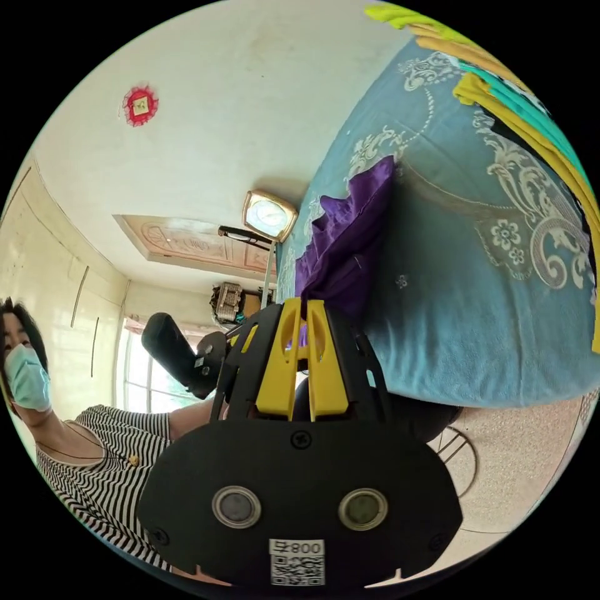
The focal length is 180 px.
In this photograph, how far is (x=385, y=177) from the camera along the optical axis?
27.1 centimetres

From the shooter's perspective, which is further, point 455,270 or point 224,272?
point 224,272

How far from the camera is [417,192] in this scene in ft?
0.76

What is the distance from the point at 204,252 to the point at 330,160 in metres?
1.84

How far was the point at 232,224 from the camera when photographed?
133.3cm

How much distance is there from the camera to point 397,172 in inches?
10.98

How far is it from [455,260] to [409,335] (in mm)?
125

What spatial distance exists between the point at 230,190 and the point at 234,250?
0.94 metres

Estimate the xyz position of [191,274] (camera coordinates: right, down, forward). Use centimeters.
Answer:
(-167.2, -43.1, 229.3)

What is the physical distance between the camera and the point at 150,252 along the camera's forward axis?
1854 millimetres

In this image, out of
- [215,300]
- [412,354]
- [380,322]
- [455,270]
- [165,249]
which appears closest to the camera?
[455,270]

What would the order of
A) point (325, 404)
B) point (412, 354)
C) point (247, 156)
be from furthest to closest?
point (247, 156) → point (412, 354) → point (325, 404)

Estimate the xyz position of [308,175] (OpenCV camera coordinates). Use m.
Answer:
(0.031, -0.756, 0.873)

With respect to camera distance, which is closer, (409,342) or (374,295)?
(409,342)

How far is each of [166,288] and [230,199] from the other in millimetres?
2745

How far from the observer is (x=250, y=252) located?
190.0 cm

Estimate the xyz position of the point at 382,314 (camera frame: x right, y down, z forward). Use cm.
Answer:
(13.7, 1.9, 28.6)

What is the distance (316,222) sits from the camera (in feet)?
2.09

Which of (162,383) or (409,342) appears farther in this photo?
(162,383)

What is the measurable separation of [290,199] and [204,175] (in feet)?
1.97

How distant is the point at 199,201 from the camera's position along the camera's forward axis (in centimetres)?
105.8

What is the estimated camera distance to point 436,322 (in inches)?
7.44

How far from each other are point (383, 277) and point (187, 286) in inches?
129.05
